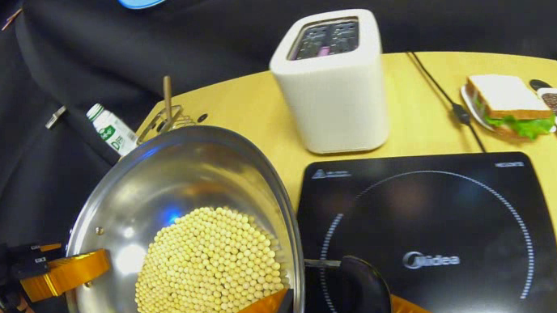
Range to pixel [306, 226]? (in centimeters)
26.5 centimeters

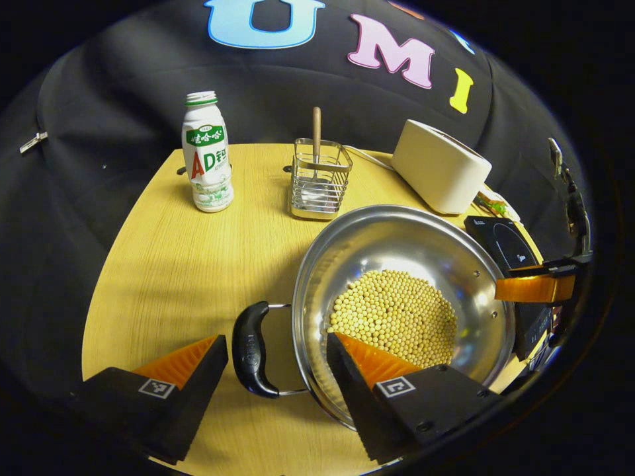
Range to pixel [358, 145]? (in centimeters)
66.7 centimeters

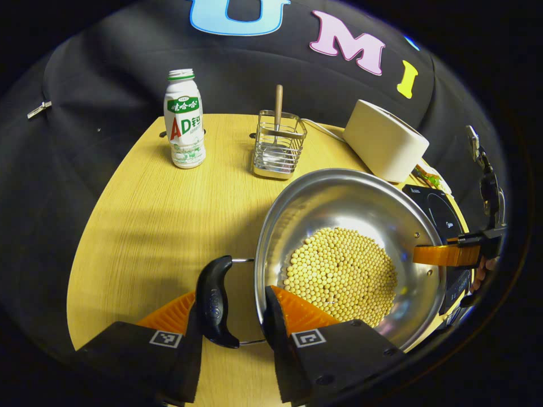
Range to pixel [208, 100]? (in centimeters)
48.9 centimeters

